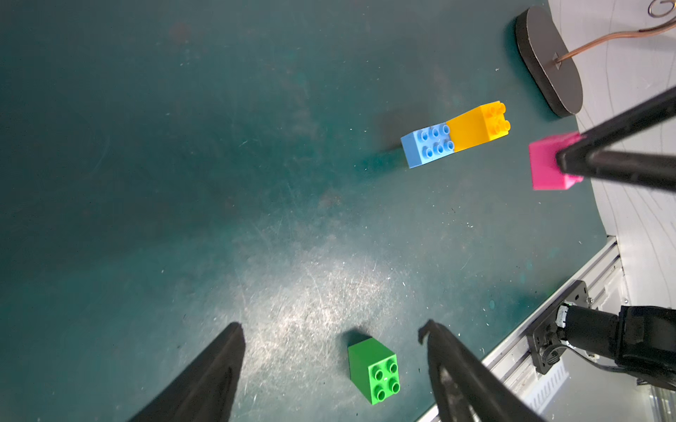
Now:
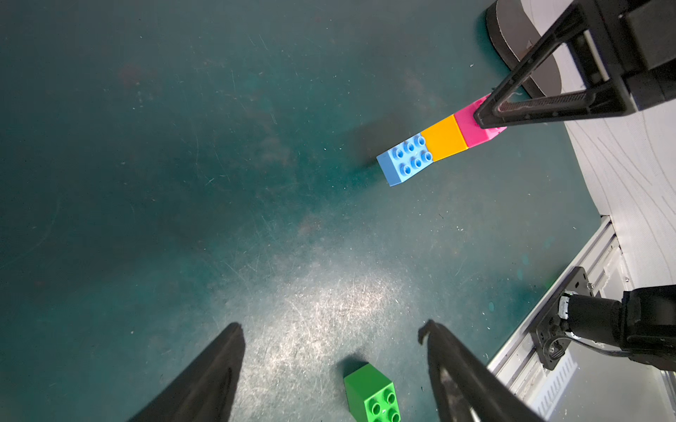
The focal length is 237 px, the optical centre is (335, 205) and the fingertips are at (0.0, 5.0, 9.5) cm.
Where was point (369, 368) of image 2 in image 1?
[373, 341]
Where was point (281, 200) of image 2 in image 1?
[306, 171]
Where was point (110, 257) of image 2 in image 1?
[149, 199]
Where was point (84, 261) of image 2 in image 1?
[126, 199]
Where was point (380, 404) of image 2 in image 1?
[383, 372]
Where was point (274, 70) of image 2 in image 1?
[311, 47]
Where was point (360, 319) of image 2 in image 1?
[368, 295]
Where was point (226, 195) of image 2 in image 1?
[257, 158]
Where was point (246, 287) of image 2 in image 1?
[268, 247]
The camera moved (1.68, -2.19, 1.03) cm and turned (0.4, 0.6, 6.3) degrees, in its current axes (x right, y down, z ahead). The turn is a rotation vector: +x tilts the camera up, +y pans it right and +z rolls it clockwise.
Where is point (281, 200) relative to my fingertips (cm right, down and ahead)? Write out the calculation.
In image 1: (306, 171)
Lens distortion: small, but non-square pixels can throw off triangulation
Depth ≈ 22.3 cm
Right of the camera = (x - centre x) * depth / focal length = (281 - 335) * 22.3 / 237 = -5.1 cm
Down from the camera = (y - centre y) * depth / focal length = (200 - 205) * 22.3 / 237 = -0.5 cm
From the fingertips = (right, down, depth) - fingertips = (-5.1, -0.5, 22.3) - (0.0, 5.0, 9.5) = (-5.1, -5.5, 12.8) cm
Is that point where the fingertips would close? no
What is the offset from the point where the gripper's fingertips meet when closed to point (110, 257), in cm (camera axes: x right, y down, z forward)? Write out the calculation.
In image 1: (149, 199)
Lens distortion: small, but non-square pixels can throw off triangulation
Depth ≈ 16.6 cm
Right of the camera ≈ -15.8 cm
Down from the camera ≈ 3.4 cm
From the fingertips = (right, down, depth) - fingertips = (-15.8, 3.4, 16.6) - (0.0, 5.0, 9.5) = (-15.8, -1.6, 7.1) cm
Is that point where the fingertips would close? no
